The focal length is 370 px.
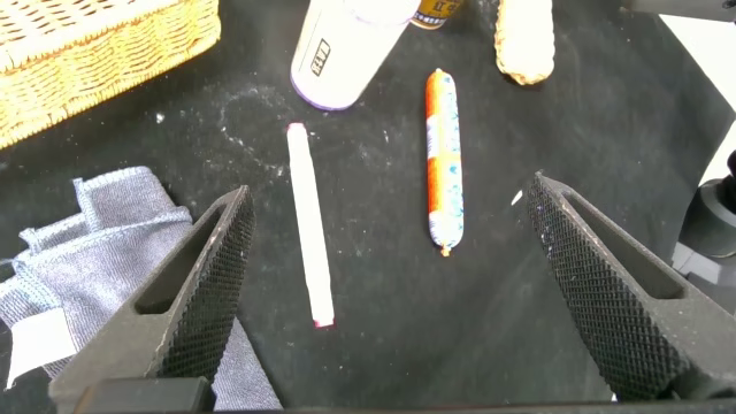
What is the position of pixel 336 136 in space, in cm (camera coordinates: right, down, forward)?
(-2.0, -5.8, 31.1)

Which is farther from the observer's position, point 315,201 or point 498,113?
point 498,113

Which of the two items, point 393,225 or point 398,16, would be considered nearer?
point 398,16

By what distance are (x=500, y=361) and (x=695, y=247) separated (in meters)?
0.377

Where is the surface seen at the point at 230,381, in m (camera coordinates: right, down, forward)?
(-0.074, 0.100, 0.210)

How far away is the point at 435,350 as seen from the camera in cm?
28.7

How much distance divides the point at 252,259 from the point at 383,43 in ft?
0.563

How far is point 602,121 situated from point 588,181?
97 mm

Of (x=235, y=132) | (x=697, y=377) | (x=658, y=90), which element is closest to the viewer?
(x=697, y=377)

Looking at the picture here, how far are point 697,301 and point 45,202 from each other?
299mm

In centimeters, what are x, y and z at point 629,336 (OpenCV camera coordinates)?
(5.6, 2.7, 7.7)

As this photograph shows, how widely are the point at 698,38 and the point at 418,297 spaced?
670mm

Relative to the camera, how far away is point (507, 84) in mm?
410

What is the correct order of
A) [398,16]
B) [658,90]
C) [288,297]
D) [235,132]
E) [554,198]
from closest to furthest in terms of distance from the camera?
[554,198] → [398,16] → [288,297] → [235,132] → [658,90]

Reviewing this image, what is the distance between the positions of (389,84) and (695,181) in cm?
45.5

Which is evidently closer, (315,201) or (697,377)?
(697,377)

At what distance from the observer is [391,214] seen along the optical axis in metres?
0.309

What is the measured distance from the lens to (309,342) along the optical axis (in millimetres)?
255

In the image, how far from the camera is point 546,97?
1.405 feet

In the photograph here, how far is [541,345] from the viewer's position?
1.065 ft

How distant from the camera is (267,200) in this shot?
27.4cm

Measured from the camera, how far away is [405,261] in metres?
0.301

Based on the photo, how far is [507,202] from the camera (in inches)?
14.18
